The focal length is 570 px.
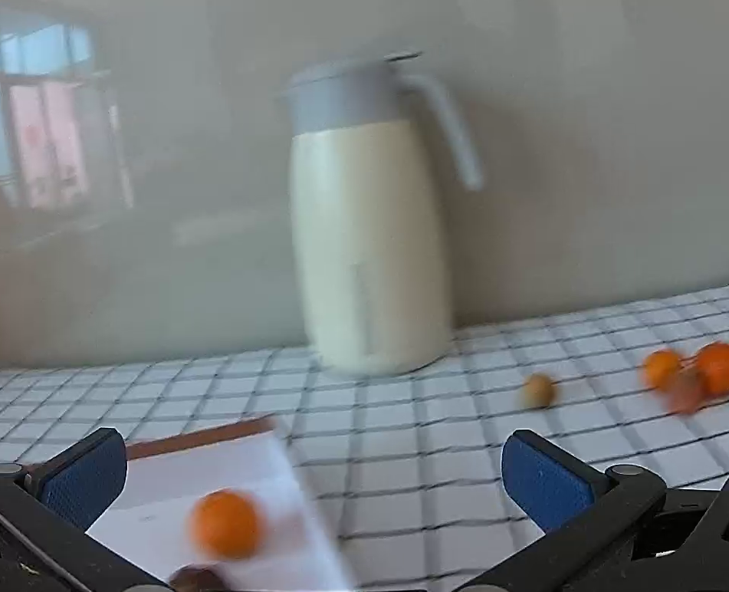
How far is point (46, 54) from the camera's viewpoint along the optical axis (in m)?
0.550

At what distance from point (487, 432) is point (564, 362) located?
5.14 inches

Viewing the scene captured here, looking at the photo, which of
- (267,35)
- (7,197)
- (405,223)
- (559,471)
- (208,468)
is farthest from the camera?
(7,197)

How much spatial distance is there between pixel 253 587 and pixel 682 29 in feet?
2.167

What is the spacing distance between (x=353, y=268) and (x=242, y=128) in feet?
0.693

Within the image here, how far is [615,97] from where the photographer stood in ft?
1.792

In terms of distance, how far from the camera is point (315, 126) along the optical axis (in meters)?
0.469

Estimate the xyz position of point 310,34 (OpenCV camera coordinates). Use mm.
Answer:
(-52, -267, 542)

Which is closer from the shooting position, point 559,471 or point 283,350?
point 559,471

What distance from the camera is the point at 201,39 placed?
1.790 ft

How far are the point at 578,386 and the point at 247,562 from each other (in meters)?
0.288

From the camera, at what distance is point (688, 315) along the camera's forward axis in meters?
0.528

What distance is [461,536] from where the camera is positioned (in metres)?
0.292

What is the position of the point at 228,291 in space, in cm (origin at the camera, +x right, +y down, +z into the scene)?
(-14.8, -0.5, 61.3)

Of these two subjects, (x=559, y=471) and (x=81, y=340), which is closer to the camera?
(x=559, y=471)

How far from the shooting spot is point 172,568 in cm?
28.0

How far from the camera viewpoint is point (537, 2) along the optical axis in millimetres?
523

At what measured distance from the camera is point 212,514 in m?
0.283

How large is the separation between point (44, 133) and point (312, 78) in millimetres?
346

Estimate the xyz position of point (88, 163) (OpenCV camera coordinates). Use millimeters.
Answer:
(-309, -151, 583)

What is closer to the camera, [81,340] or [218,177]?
[218,177]

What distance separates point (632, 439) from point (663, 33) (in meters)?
0.446

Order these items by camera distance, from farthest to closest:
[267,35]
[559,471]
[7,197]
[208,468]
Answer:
[7,197], [267,35], [208,468], [559,471]
